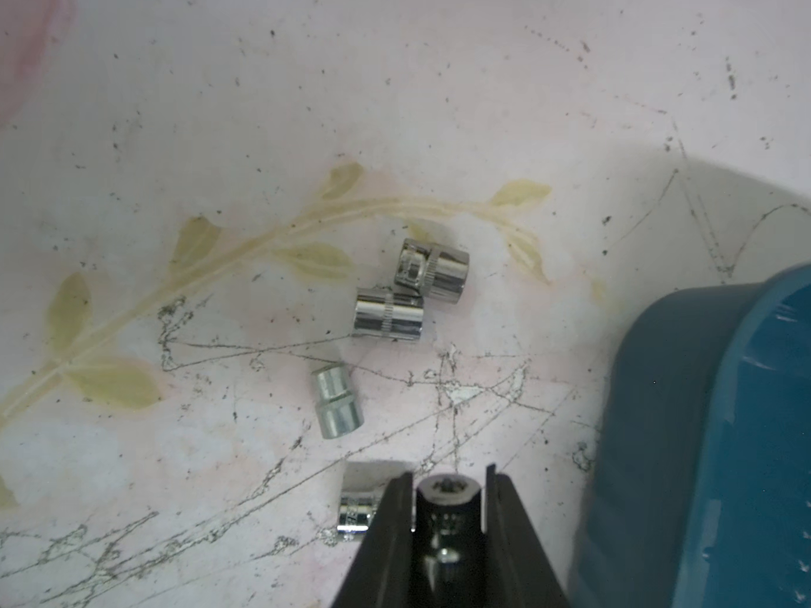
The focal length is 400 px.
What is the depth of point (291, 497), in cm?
15.2
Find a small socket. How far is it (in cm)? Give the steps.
Location: (430, 264)
Edges: (398, 262), (466, 279)
Size in pixels = sqrt((466 - 398)^2 + (279 - 262)^2) = 70 px
Real size: about 2.5 cm
Distance from the camera = focal length * real size / size in pixels = 400 * 2.5 / 70 = 14.3 cm
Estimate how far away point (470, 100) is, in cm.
16.9
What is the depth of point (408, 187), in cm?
16.3
